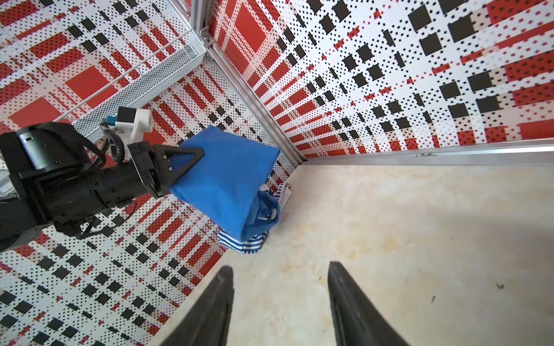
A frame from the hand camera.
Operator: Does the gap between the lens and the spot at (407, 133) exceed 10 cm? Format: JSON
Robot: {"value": true}
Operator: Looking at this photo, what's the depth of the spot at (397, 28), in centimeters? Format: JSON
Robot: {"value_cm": 25.8}
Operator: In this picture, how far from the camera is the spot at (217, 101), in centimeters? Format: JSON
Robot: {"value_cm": 57.9}
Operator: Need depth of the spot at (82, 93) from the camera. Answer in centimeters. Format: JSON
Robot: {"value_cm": 44.4}
